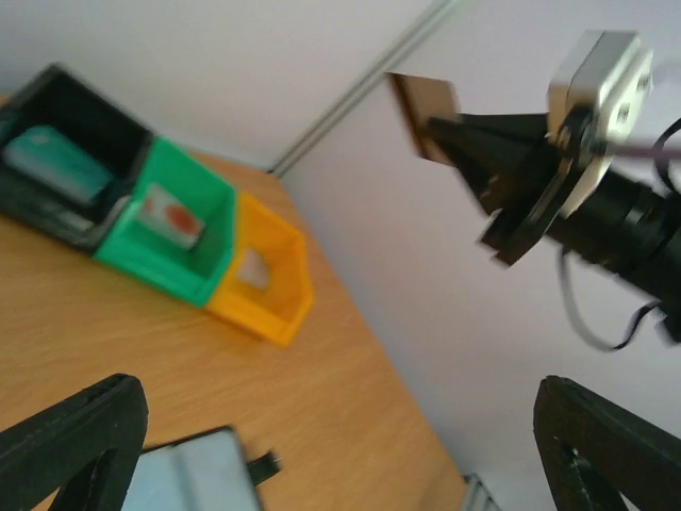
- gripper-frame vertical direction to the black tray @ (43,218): down
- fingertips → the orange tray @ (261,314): 41 centimeters
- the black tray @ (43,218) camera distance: 36 centimeters
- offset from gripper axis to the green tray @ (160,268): 19 centimeters to the left, 13 centimeters down
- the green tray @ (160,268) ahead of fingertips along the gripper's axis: 30 centimeters
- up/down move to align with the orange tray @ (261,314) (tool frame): 21 centimeters down
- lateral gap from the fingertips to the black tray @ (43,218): 26 centimeters to the left
